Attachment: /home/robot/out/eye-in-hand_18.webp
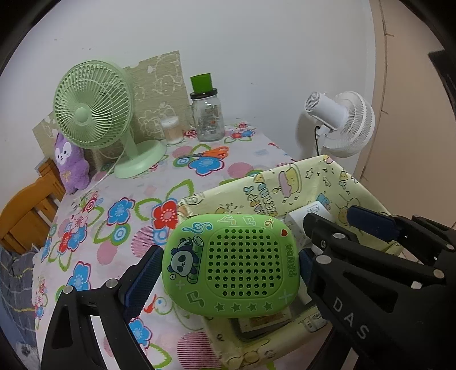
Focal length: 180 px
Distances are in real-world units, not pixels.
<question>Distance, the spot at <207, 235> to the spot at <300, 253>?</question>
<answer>I get 0.063 m.</answer>
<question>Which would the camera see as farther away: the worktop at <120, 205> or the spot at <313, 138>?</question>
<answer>It's the spot at <313, 138>.</answer>
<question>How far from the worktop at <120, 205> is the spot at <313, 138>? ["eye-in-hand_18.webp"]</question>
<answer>Just about 0.858 m.</answer>
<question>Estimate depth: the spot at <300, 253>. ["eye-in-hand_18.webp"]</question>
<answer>It's about 0.105 m away.</answer>
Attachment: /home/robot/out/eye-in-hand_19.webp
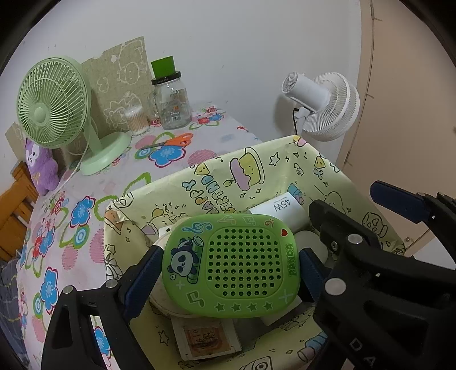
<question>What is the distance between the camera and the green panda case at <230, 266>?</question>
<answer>0.103 m from the camera.</answer>
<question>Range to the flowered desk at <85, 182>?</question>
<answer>About 0.313 m from the camera.</answer>
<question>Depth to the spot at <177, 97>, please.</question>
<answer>0.343 m or so.</answer>
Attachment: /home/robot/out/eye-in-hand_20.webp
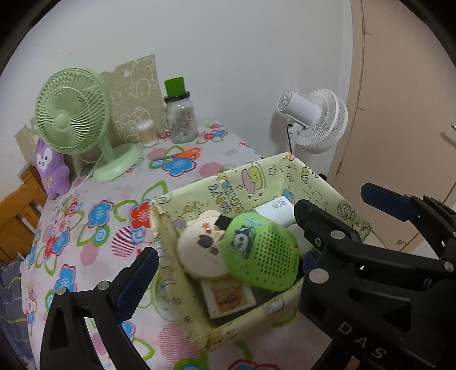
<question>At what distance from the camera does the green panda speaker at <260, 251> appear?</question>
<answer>Estimated at 0.159 m.</answer>
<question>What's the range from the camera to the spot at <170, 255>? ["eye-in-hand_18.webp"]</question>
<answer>0.106 m, roughly.</answer>
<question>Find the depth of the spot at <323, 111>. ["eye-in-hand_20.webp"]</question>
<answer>That's 0.530 m.</answer>
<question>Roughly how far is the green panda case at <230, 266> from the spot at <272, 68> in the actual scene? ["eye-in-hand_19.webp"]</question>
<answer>My estimate is 0.683 m.</answer>
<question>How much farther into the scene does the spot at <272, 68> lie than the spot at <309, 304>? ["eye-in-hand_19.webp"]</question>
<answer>Estimated 0.370 m.</answer>
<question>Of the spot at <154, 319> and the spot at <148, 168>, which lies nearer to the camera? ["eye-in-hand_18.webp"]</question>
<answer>The spot at <154, 319> is nearer the lens.</answer>
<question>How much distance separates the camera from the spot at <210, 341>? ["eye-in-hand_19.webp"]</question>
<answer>Around 0.088 m.</answer>
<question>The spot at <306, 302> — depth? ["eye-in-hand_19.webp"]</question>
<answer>It's 0.138 m away.</answer>
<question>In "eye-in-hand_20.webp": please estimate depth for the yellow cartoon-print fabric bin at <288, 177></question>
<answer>I'd say 0.238 m.</answer>
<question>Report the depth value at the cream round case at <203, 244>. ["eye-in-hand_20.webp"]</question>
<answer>0.172 m, roughly.</answer>
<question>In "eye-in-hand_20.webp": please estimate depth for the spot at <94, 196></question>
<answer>Depth: 0.345 m.</answer>
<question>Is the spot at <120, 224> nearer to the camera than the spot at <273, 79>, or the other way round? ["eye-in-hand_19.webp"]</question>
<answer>Should be the spot at <120, 224>.</answer>
